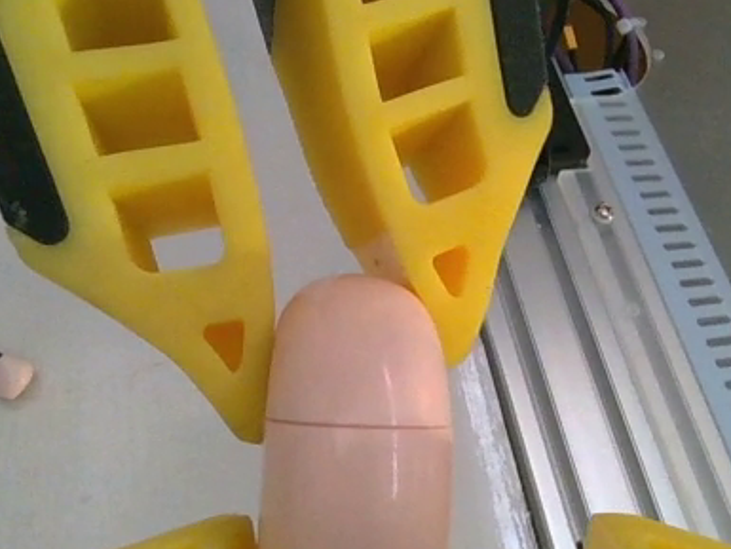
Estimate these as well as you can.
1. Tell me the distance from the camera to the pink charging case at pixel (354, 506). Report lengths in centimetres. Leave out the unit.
7.4
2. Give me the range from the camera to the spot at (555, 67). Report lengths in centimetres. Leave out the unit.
42.0
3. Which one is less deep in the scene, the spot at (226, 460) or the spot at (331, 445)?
spot at (331, 445)
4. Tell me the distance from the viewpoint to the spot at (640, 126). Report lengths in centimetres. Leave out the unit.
41.1
